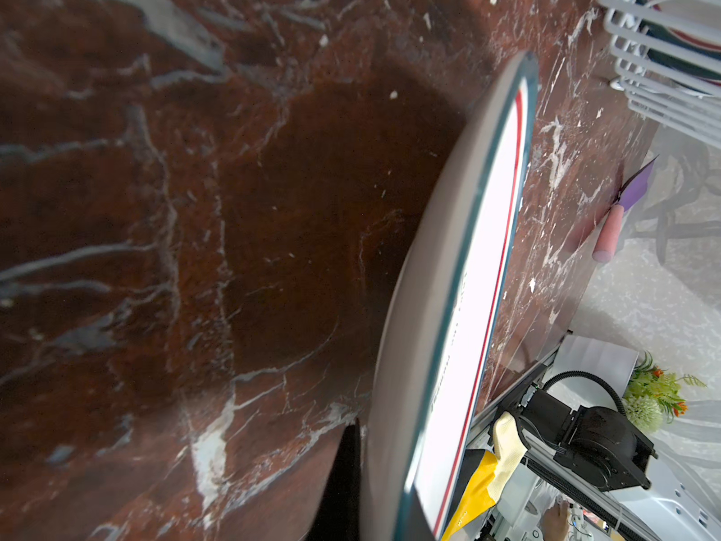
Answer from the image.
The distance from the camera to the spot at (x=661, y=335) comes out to 0.58 meters.
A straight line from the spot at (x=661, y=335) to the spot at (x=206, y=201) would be 0.82 meters long.
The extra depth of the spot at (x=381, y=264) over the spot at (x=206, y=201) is 0.06 meters.
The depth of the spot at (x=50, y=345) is 0.07 meters.
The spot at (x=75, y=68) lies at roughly 0.06 meters from the camera.
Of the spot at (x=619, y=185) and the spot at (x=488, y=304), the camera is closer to the spot at (x=488, y=304).
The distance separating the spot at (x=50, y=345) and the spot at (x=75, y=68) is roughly 0.05 meters.
